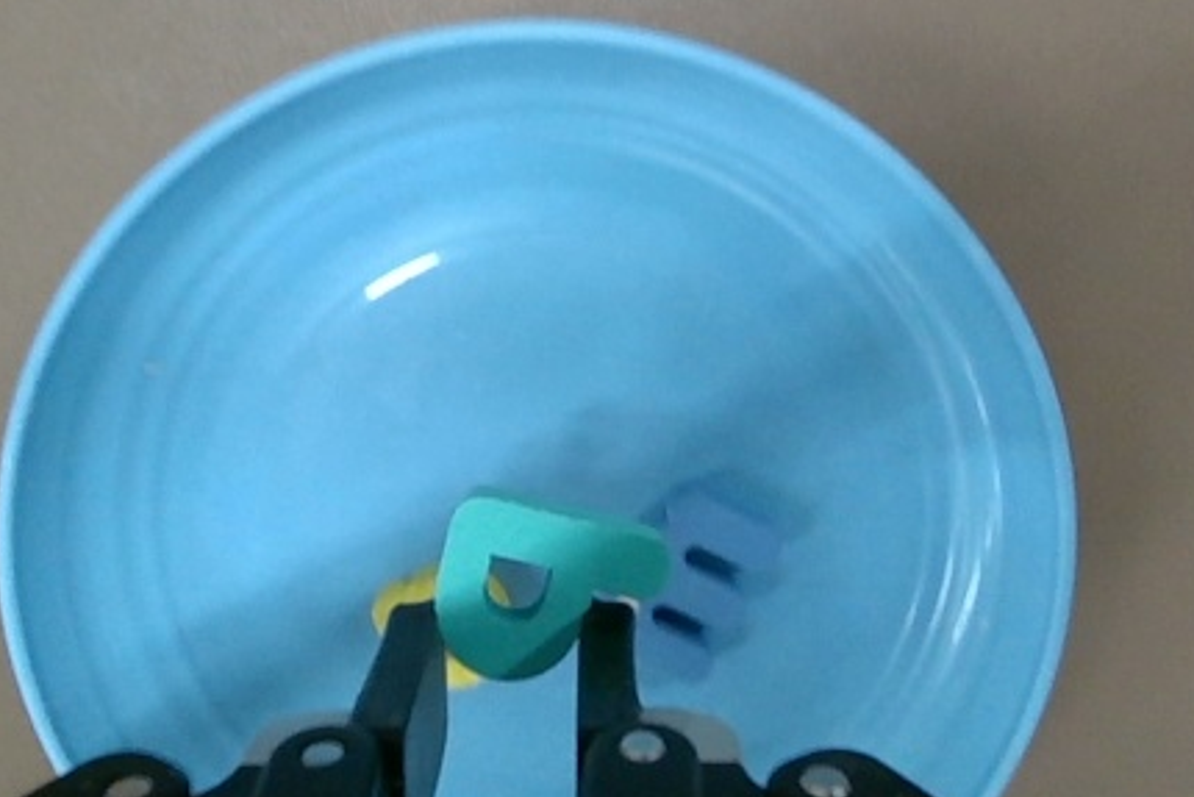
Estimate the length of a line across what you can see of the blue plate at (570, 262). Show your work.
Real size ≈ 18.7 cm
Edge pixels: (20, 388), (1063, 432)
Size in pixels = √((1063 - 20)² + (432 - 388)²) = 1044 px
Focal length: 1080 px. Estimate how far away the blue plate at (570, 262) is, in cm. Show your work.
Depth = focal length × real size / size in pixels = 1080 × 18.7 / 1044 = 19.3 cm
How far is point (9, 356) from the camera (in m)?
0.218
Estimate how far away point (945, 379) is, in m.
0.201
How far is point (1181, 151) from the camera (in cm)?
21.5
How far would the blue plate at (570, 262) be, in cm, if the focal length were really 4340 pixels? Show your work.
Depth = focal length × real size / size in pixels = 4340 × 18.7 / 1044 = 77.7 cm
